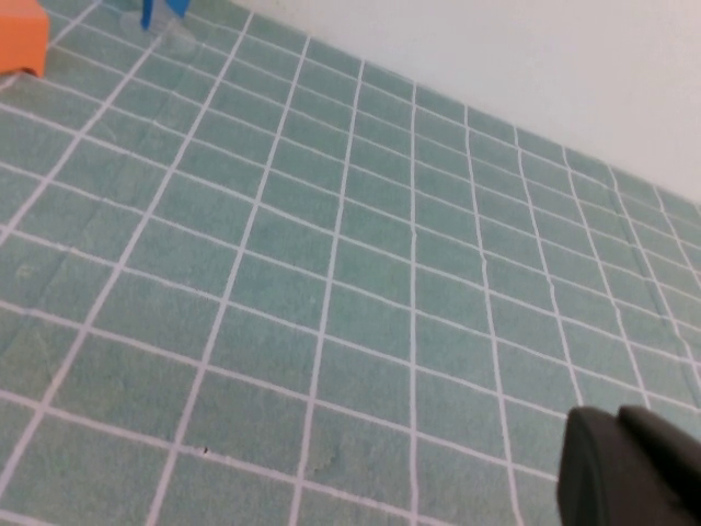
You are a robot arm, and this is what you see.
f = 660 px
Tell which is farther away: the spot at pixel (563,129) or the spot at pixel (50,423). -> the spot at pixel (563,129)
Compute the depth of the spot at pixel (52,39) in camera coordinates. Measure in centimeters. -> ~37.5cm
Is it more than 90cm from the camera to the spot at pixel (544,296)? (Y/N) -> N
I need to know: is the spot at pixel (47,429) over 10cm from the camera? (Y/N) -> Y
